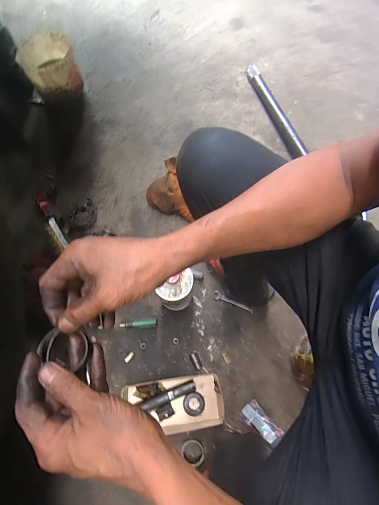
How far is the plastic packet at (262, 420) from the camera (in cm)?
67.0
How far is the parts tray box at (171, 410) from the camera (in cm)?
67.1
